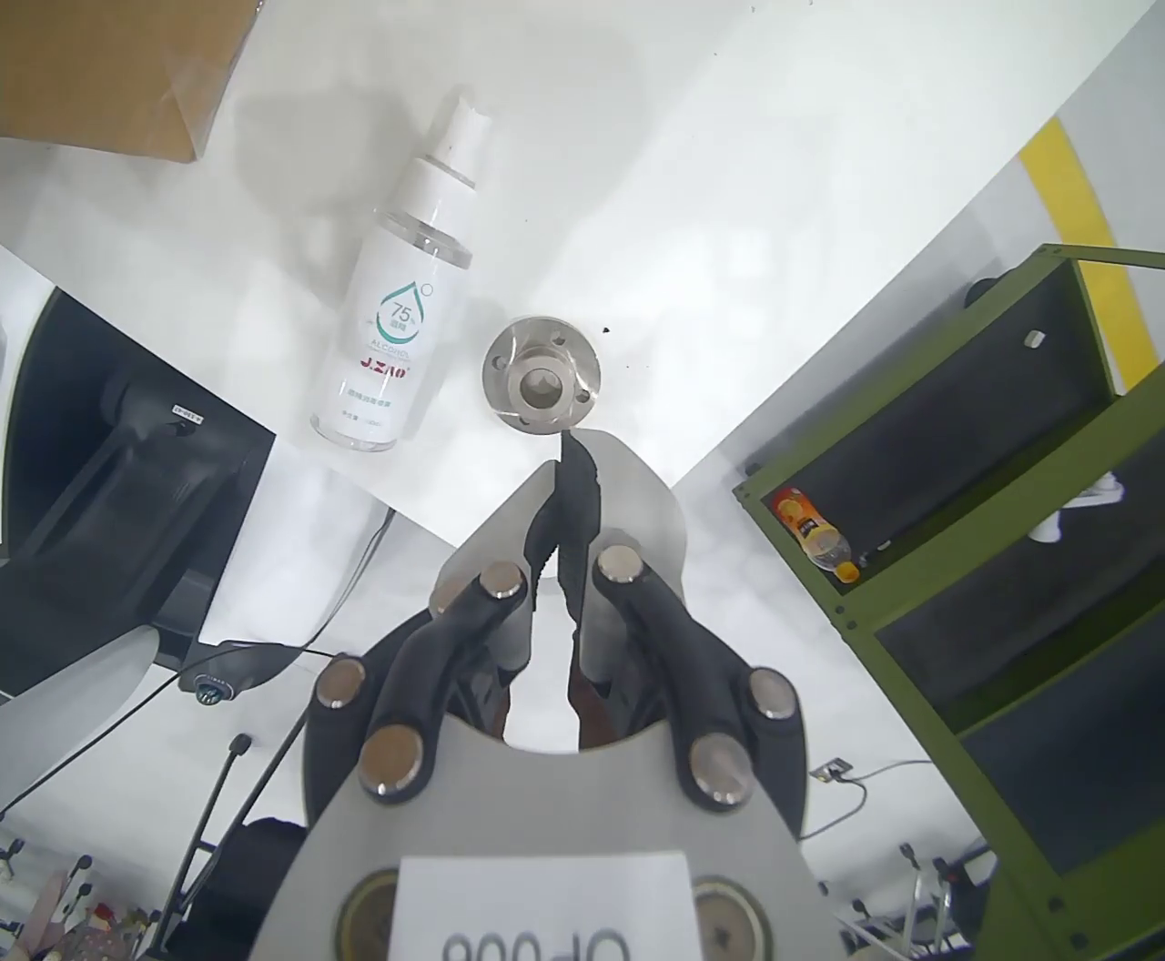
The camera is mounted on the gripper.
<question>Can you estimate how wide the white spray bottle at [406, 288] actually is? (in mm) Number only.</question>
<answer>40</answer>
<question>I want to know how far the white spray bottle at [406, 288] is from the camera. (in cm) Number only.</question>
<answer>16.4</answer>
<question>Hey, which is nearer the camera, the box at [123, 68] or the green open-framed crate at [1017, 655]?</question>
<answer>box</answer>
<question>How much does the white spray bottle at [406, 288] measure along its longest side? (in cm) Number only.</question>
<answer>15.0</answer>
